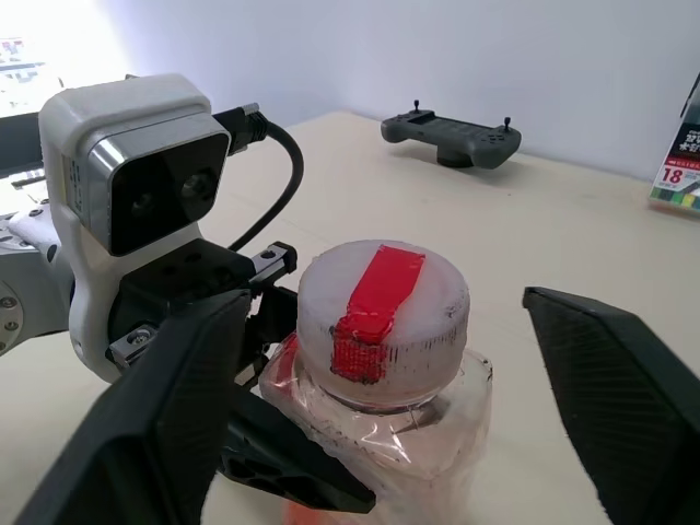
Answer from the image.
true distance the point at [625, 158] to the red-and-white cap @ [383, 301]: 63 centimetres
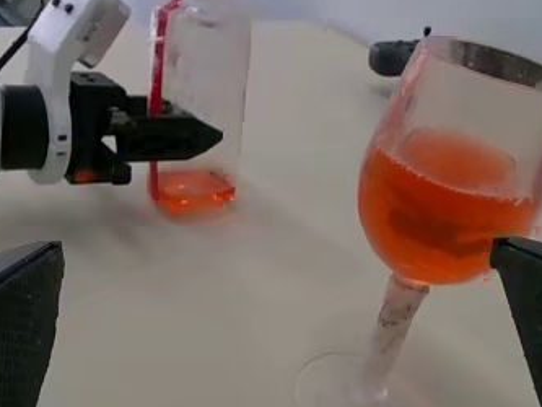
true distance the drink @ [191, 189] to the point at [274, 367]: 15 centimetres
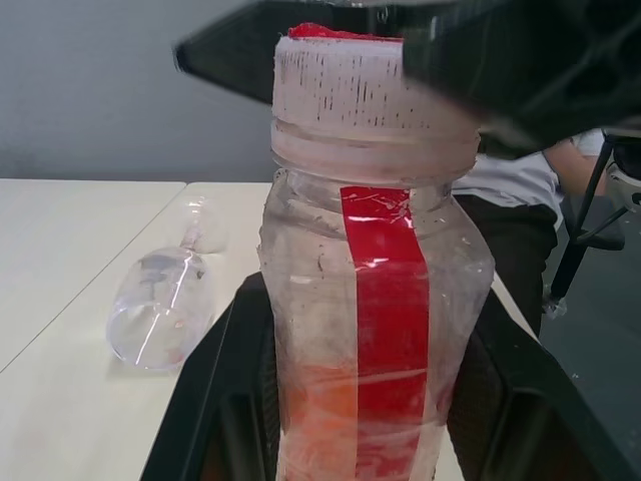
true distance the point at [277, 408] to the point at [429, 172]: 5 centimetres
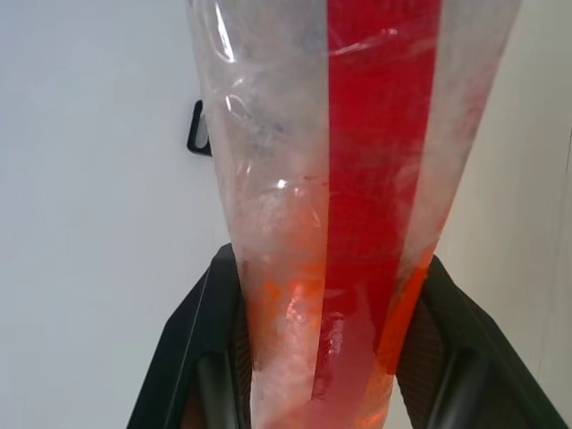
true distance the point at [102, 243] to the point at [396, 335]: 47 centimetres
